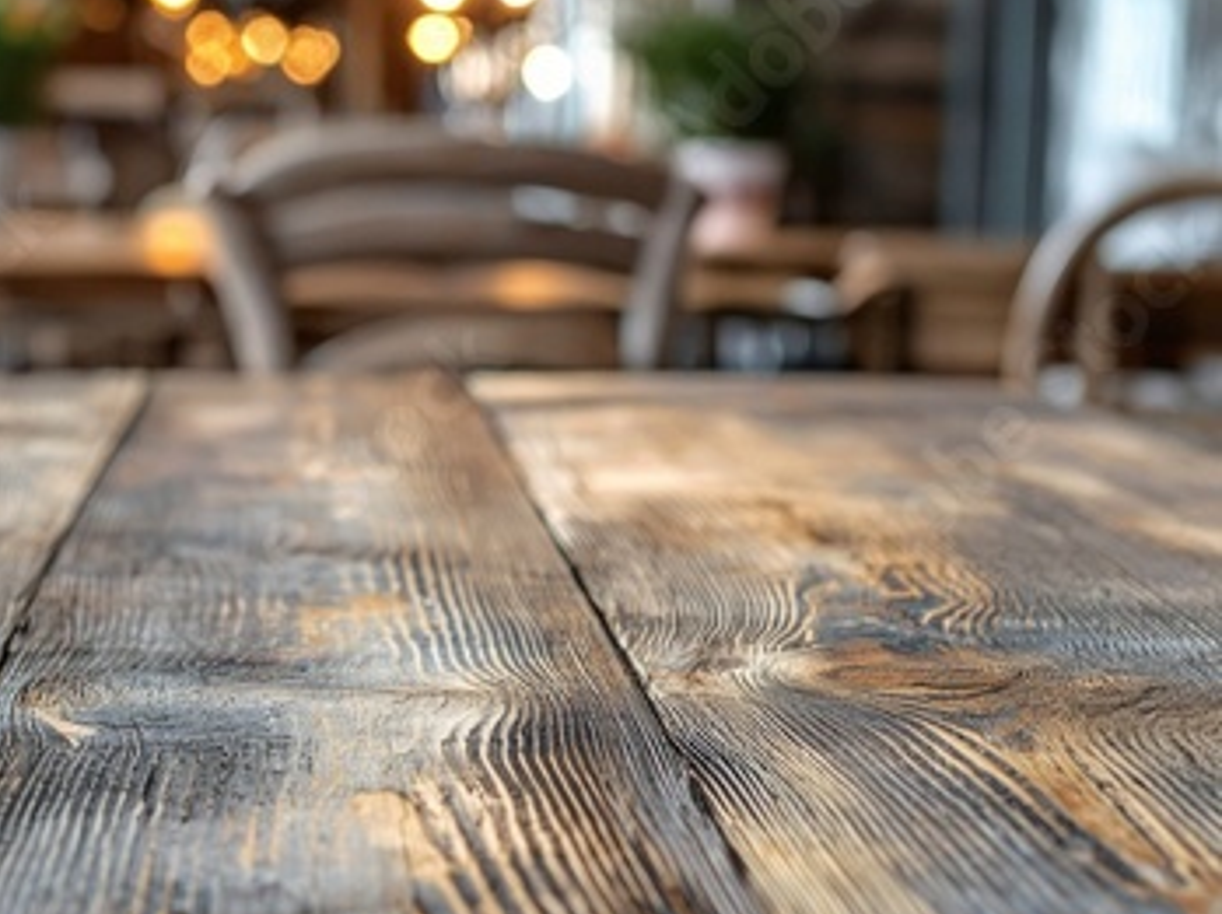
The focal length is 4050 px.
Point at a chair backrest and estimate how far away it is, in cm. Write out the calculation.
Position in the image: (439, 222)
Opposite edges: (208, 218), (688, 222)
Apparent span = √((688 − 208)² + (222 − 218)²) = 480 px
Actual span ≈ 44.7 cm
Distance = focal length × actual span ÷ apparent span = 4050 × 44.7 ÷ 480 = 377.2 cm
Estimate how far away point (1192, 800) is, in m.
2.343
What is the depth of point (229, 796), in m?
2.334
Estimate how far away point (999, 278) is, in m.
4.526
